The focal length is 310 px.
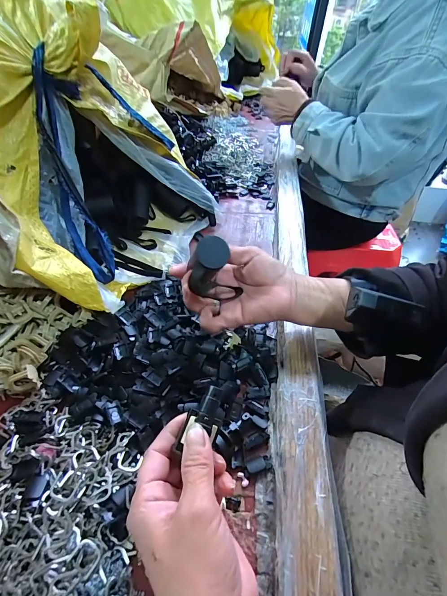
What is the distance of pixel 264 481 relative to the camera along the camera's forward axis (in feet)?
0.831

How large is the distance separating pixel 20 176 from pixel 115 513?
0.349 metres

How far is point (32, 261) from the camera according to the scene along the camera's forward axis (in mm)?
299

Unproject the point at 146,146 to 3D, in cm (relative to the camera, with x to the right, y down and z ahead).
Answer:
(-11.2, -22.1, 45.2)

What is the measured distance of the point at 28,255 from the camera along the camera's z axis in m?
0.298

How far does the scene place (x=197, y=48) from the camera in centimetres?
71.8

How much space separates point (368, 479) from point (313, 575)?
0.248 feet

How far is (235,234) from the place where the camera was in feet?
1.695

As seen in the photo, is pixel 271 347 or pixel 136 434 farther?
pixel 271 347

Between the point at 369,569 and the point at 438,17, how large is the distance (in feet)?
2.288

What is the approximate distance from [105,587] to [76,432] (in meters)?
0.111

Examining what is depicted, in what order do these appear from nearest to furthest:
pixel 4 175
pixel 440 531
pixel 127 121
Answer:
pixel 440 531, pixel 4 175, pixel 127 121

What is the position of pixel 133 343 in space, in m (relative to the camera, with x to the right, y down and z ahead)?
(-0.095, 0.047, 0.323)

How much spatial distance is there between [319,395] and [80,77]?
468 mm

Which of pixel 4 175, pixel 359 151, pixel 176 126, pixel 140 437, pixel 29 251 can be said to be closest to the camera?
pixel 140 437

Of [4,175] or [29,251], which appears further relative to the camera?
[4,175]

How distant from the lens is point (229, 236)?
510mm

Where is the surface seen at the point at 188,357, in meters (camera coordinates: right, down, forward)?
(-0.036, 0.060, 0.312)

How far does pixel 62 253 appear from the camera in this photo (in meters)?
0.341

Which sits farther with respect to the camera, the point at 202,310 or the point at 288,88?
the point at 288,88

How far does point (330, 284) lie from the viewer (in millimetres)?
315

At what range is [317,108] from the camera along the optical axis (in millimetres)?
635

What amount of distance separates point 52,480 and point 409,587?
0.815ft
